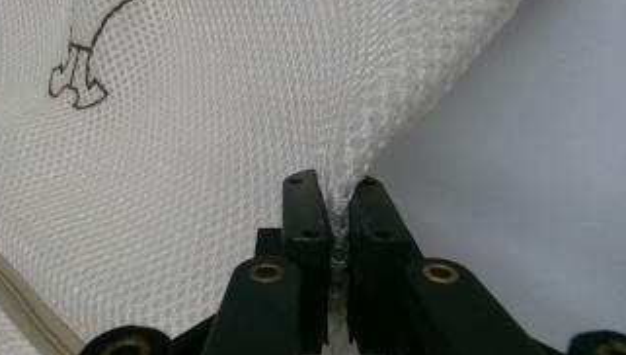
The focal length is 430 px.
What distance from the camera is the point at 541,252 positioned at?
132mm

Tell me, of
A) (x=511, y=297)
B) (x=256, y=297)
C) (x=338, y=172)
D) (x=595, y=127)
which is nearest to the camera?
(x=256, y=297)

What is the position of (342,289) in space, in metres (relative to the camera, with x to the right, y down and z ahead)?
(0.006, 0.024, 0.091)

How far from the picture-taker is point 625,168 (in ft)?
0.459

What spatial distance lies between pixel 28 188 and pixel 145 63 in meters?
0.076

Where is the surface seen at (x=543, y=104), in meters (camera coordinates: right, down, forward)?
(0.083, -0.026, 0.158)

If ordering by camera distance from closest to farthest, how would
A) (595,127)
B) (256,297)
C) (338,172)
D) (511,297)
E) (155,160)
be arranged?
(256,297) → (338,172) → (511,297) → (595,127) → (155,160)

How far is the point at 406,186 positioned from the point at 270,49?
0.076 metres

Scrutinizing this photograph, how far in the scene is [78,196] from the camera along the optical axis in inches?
6.94

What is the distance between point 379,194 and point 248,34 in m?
0.111

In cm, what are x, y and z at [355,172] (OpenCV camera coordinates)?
(1.0, -0.1, 9.9)

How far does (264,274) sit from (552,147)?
0.396 feet

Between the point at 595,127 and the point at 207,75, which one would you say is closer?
the point at 595,127

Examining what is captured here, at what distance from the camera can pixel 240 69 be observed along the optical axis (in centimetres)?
17.4

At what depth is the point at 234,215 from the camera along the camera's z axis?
0.152 m

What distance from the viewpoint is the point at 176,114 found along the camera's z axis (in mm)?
180

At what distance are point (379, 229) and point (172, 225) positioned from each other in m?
0.103

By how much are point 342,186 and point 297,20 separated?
9.4cm

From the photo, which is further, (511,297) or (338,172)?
(511,297)

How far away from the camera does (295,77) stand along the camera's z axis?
16.2 cm

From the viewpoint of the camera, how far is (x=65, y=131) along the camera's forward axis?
7.58 inches

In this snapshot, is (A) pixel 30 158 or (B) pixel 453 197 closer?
(B) pixel 453 197

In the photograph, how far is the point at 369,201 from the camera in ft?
0.304
